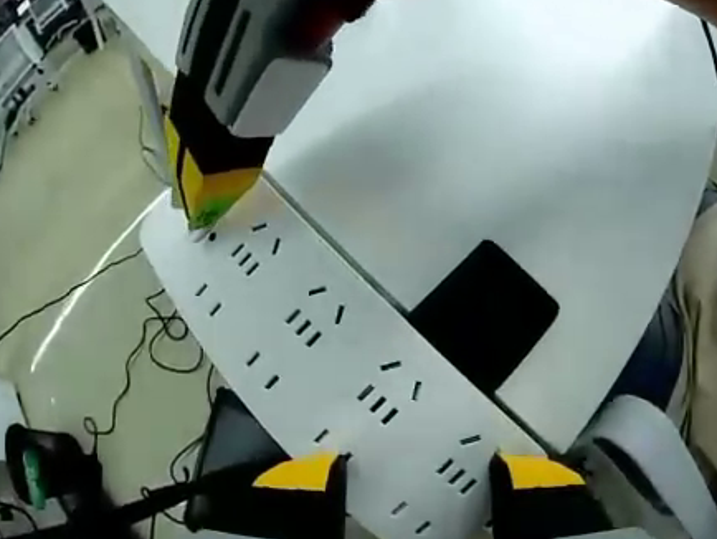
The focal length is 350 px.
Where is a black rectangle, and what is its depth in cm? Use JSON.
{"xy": [486, 314], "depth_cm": 15.1}
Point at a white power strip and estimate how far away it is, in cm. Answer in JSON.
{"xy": [341, 364], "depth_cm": 13.0}
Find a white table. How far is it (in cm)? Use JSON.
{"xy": [554, 116], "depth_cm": 19.2}
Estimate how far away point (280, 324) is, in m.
0.133
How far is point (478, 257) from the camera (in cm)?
15.8
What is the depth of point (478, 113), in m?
0.186
